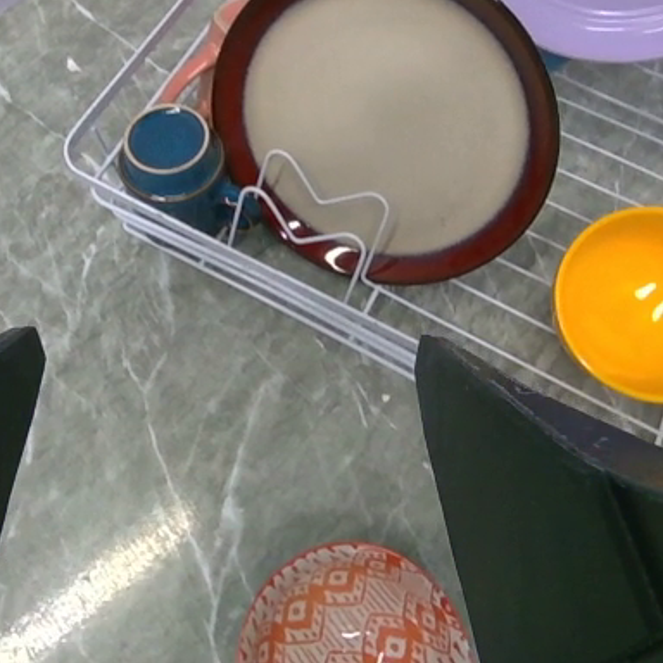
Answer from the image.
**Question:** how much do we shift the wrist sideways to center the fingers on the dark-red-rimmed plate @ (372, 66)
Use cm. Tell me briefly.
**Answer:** 6.8 centimetres right or so.

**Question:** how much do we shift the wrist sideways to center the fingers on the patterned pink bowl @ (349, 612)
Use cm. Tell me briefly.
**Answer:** 6.0 centimetres right or so.

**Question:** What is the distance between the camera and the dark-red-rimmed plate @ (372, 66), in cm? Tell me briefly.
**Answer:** 37.3 centimetres from the camera.

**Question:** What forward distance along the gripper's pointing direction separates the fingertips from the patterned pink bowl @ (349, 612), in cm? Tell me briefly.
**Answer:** About 1.2 centimetres along the axis.

